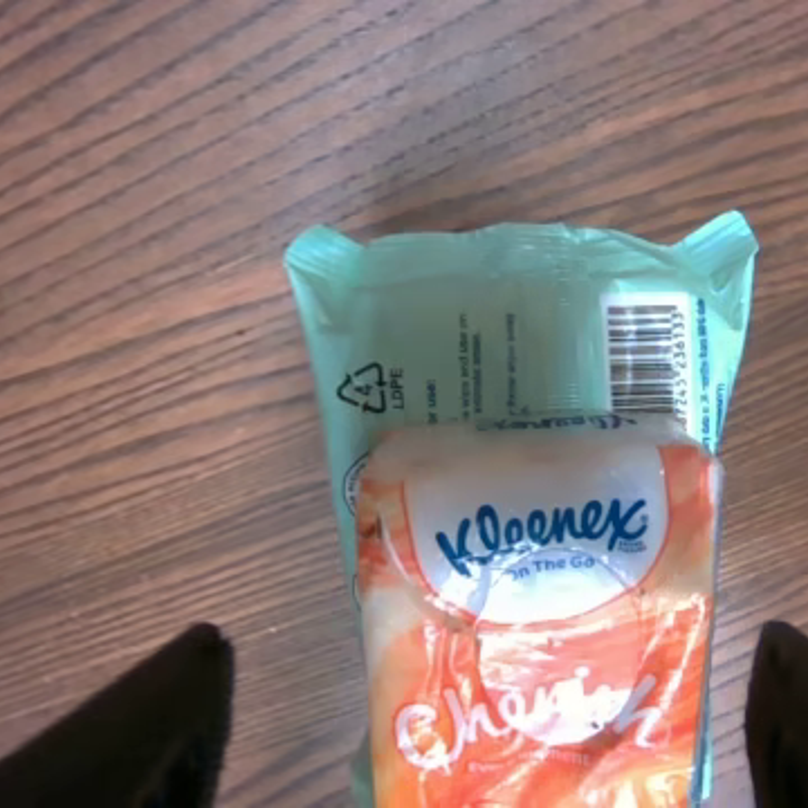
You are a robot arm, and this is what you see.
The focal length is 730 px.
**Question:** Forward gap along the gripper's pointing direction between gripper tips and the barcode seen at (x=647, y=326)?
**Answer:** 0.047 m

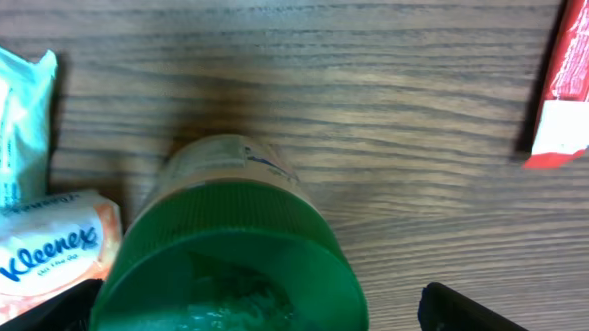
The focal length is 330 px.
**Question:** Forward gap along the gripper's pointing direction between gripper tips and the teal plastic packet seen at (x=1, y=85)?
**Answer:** 0.041 m

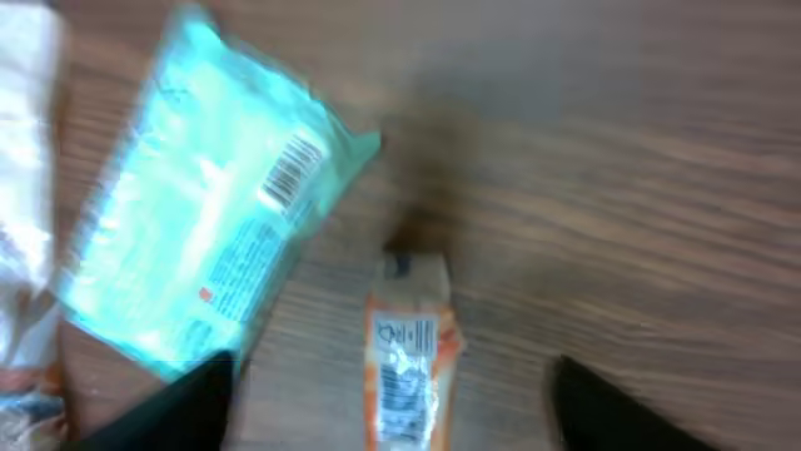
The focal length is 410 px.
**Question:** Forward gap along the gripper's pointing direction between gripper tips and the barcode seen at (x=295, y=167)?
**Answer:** 0.065 m

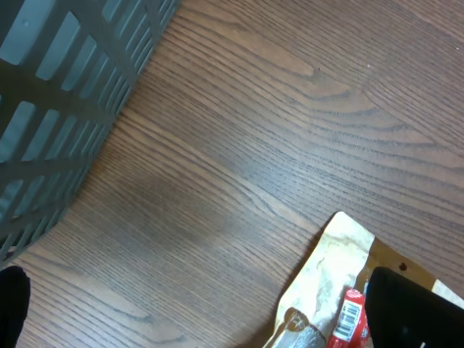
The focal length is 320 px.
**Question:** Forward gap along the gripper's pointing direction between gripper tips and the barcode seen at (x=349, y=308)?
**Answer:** 0.130 m

